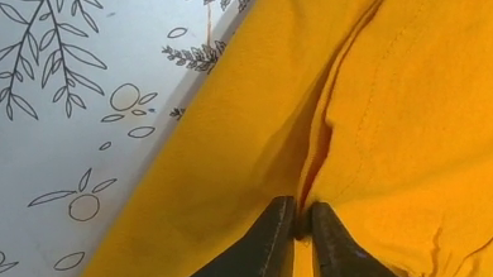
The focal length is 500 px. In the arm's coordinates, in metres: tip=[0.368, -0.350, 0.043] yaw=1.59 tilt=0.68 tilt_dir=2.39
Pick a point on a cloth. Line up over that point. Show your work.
Cloth: pixel (491, 51)
Going straight down, the gripper lands at: (291, 202)
Gap right in the picture ≈ 0.080 m
Gap up in the picture ≈ 0.039 m
Picture right, in the arm's axes = (cos(yaw), sin(yaw)) = (cos(1.59), sin(1.59)) = (-0.019, 1.000)
Picture up, in the arm's axes = (-sin(yaw), cos(yaw)) = (-1.000, -0.019)
Move = gap right × picture right + gap up × picture up = 0.080 × (-0.019, 1.000) + 0.039 × (-1.000, -0.019) = (-0.041, 0.079) m
New position = tip + move = (0.368, -0.350) + (-0.041, 0.079) = (0.327, -0.271) m
Distance to move = √((-0.041)² + 0.079²) = 0.089 m
Lined up before the move (within 0.02 m)? 0.089 ≥ 0.02, so no
